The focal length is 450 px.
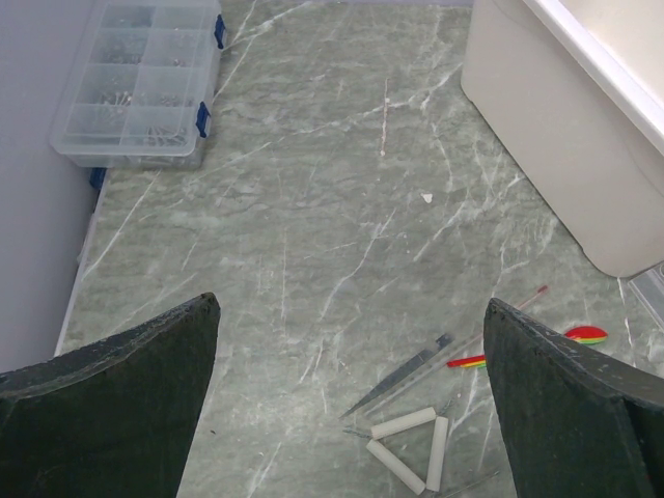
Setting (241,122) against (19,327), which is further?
(241,122)

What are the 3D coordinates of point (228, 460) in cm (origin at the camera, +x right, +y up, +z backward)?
(-8.2, -17.0, -36.6)

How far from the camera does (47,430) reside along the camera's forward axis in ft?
0.24

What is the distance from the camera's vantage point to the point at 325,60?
518 millimetres

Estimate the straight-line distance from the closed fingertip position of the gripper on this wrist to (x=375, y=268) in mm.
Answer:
272

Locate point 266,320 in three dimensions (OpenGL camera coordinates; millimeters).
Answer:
(-58, -64, -408)

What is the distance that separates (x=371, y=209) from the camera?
44.2cm

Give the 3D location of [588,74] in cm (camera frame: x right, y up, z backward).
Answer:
(17.1, 11.7, -28.4)

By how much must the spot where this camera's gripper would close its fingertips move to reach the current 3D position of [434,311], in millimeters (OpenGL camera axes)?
(86, -38, -250)

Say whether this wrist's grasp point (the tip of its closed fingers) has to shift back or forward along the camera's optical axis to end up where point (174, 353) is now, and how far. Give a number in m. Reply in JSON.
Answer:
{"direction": "back", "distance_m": 0.031}

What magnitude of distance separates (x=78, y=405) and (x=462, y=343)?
0.35 metres

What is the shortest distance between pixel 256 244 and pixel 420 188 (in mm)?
171

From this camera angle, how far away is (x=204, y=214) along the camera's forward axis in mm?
452

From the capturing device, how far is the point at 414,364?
14.98 inches

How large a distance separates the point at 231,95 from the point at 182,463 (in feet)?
1.48

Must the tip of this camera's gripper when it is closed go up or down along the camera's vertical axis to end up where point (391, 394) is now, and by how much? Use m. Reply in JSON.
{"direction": "down", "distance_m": 0.105}

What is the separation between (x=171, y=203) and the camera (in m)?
0.46

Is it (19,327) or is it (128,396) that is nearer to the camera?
(128,396)

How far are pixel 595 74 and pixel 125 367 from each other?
1.029 feet

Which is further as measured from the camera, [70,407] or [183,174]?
[183,174]

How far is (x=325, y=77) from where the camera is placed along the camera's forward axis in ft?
1.67

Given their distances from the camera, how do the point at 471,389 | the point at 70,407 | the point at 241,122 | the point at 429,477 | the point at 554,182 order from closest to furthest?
the point at 70,407
the point at 429,477
the point at 471,389
the point at 554,182
the point at 241,122

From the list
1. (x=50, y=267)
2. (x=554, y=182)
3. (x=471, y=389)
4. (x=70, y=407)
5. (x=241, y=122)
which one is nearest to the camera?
(x=70, y=407)

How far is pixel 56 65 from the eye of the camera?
1.481ft

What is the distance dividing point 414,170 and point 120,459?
1.320 feet

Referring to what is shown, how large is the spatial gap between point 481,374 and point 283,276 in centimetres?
19.7

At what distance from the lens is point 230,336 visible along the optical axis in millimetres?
404
